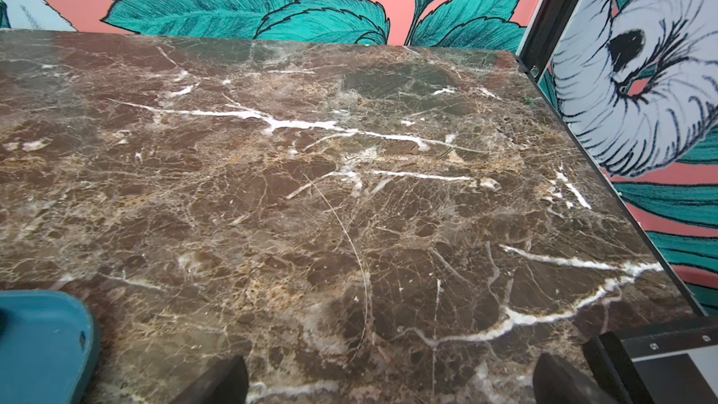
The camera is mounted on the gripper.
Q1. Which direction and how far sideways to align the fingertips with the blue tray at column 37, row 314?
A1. 6.4 inches to the left

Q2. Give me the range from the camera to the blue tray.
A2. 5.4 inches

